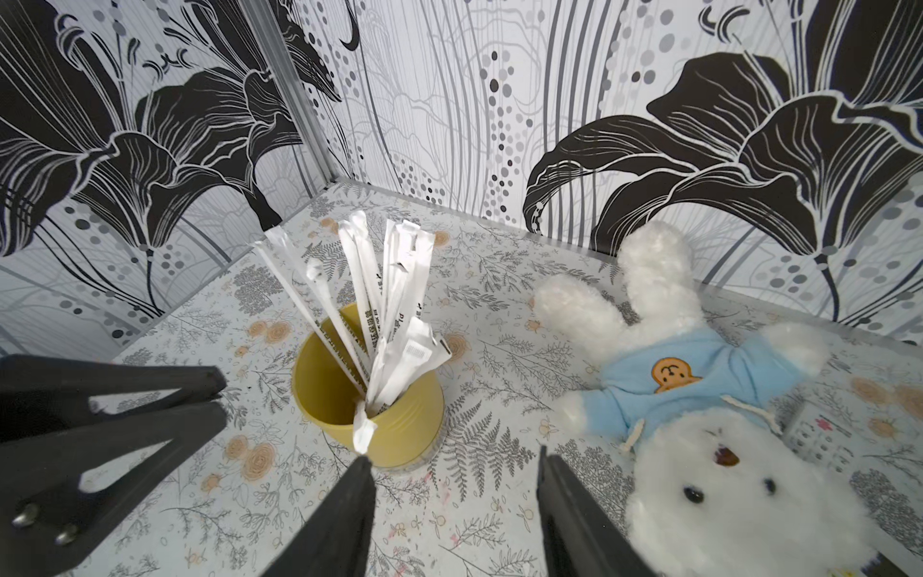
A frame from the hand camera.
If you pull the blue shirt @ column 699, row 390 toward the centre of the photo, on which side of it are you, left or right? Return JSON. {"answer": "left"}
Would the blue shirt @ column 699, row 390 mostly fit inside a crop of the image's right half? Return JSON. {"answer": "yes"}
